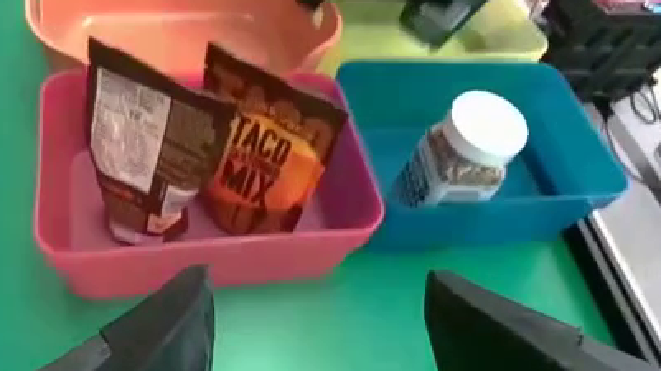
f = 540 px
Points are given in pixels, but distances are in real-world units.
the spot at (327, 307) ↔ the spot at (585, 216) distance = 0.191 metres.
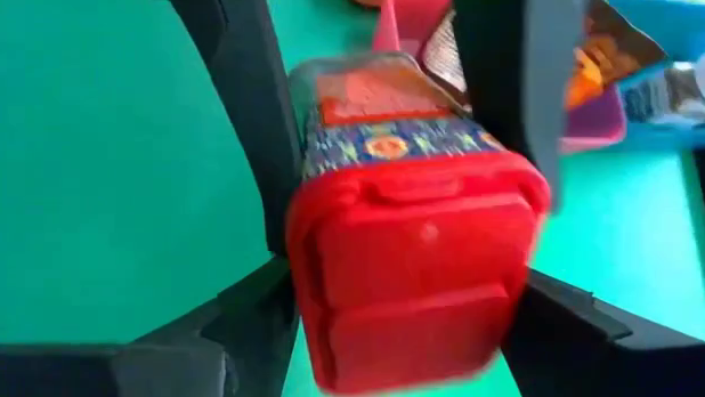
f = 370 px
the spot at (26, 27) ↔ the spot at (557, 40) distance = 0.330 metres.
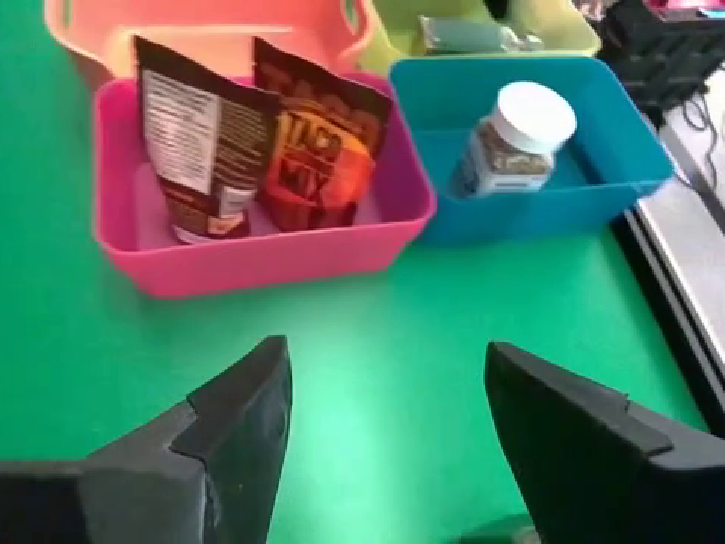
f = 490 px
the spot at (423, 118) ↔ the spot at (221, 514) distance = 0.366 metres.
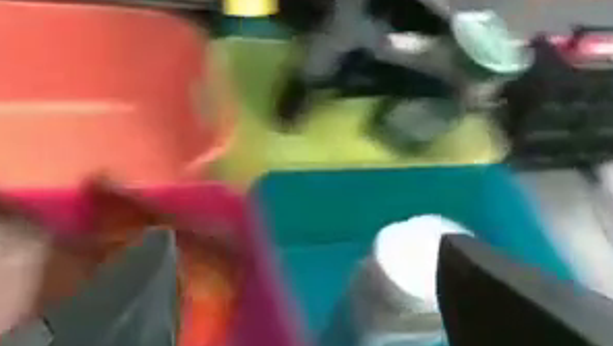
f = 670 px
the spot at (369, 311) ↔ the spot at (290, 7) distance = 0.184 metres.
